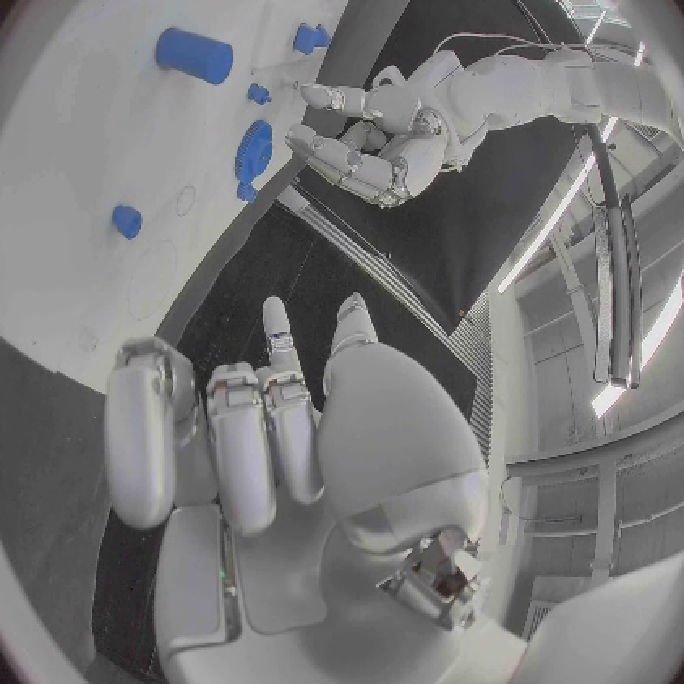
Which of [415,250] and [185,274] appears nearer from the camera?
[185,274]

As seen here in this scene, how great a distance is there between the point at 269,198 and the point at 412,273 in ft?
2.881

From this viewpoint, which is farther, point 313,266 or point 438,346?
point 438,346

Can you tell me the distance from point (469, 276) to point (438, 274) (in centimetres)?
16.7

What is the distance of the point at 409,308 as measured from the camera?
1099mm

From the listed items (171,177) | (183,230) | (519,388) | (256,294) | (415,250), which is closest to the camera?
(171,177)

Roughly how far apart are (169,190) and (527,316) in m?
3.143

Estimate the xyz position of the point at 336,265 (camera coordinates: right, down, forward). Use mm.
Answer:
(-26, -276, 954)

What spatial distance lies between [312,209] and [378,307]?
500mm

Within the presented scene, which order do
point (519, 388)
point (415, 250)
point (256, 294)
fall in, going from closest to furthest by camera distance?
point (256, 294), point (415, 250), point (519, 388)

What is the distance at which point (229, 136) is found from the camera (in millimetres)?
152

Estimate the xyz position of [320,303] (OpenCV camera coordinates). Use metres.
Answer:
(-0.091, -0.126, 0.891)

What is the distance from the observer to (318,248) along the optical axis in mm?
931

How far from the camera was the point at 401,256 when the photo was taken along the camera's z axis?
104.1 centimetres

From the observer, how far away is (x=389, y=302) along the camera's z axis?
1040 millimetres

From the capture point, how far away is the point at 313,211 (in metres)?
0.991

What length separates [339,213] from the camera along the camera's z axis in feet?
3.213

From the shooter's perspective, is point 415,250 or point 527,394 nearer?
point 415,250

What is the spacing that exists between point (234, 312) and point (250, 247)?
22.4 cm

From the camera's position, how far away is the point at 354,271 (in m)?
0.986

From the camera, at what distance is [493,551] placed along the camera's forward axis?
1.105 meters

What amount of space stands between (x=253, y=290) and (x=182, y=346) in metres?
0.307

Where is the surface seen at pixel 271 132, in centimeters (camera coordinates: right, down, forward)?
(-8.2, -19.5, 20.1)
